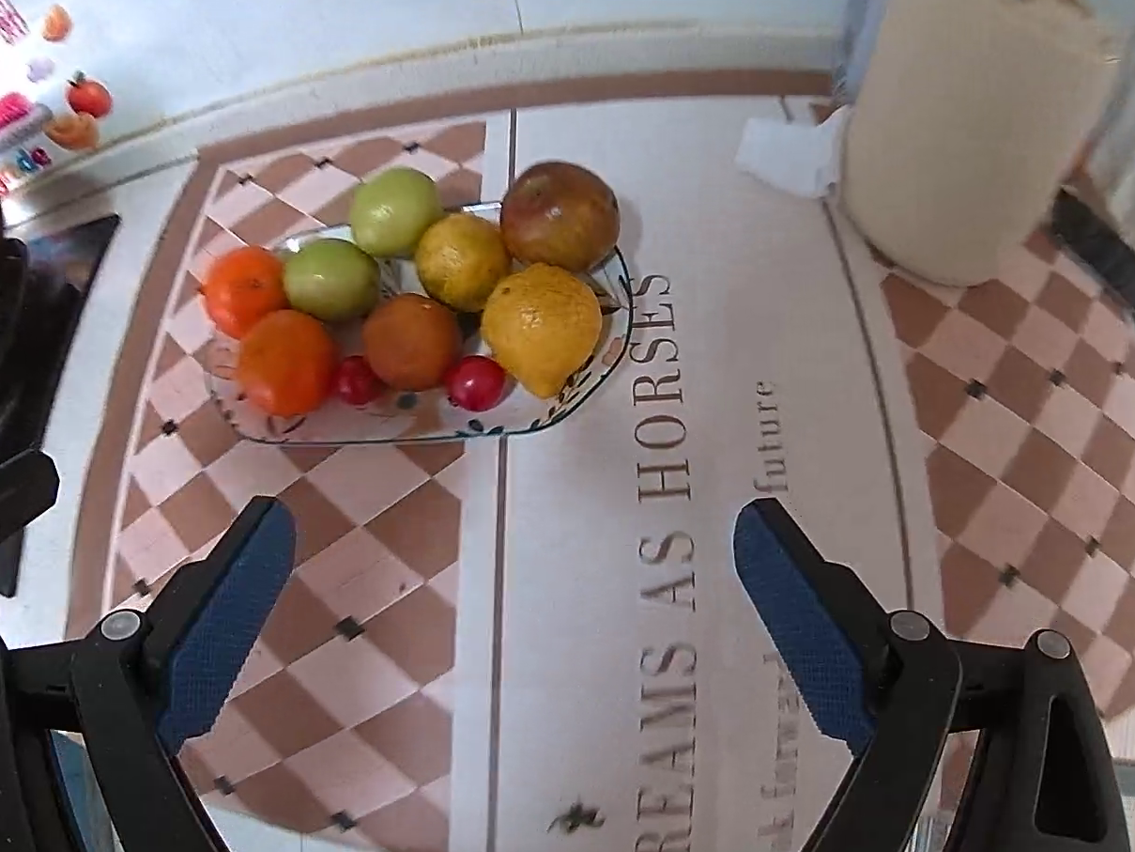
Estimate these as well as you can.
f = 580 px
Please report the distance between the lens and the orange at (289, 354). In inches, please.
In camera coordinates, the orange at (289, 354) has a depth of 12.2 in.
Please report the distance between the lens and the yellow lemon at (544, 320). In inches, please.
In camera coordinates, the yellow lemon at (544, 320) has a depth of 11.1 in.
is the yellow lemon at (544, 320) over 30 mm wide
Yes.
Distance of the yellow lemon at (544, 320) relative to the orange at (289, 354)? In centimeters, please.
From the orange at (289, 354) to the yellow lemon at (544, 320) it is 14.5 cm.
